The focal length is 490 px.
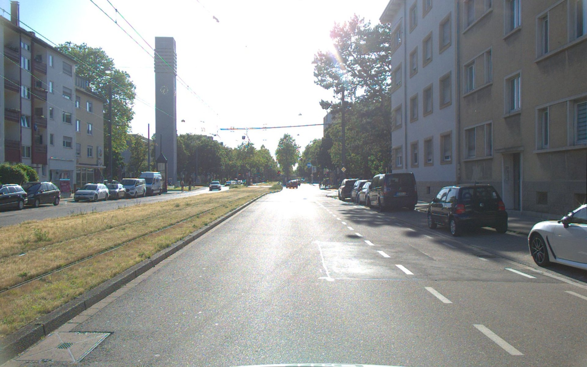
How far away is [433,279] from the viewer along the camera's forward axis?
8.20 meters

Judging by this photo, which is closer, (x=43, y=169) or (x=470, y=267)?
(x=470, y=267)

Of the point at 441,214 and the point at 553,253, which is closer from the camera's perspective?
the point at 553,253

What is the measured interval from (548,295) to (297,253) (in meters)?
5.20

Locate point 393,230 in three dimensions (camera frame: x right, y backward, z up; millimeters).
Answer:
(3220, -16807, -1605)

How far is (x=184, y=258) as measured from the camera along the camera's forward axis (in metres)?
9.89

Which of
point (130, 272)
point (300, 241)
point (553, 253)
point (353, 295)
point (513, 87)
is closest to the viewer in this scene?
point (353, 295)

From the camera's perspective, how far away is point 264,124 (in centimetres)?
5346

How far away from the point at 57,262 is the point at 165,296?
294cm

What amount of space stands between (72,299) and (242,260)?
4.27 metres

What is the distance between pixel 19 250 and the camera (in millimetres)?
9795

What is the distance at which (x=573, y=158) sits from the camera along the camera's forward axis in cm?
1588

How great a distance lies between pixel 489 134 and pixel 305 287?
17949mm

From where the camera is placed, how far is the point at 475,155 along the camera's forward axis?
24514 mm

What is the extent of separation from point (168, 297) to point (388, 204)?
1952cm

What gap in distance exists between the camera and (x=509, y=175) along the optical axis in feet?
68.0

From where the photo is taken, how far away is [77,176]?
60.5 m

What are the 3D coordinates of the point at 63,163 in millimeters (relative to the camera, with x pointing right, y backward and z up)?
(-26941, -56545, 1913)

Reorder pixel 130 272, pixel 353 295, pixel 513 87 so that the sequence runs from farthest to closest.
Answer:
pixel 513 87
pixel 130 272
pixel 353 295

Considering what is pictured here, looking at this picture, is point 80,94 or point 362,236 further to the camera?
point 80,94

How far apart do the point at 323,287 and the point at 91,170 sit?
65.6 m

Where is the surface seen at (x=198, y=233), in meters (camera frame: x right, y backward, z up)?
(-2.78, -13.82, -1.40)

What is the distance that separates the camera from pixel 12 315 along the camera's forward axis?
16.9 ft
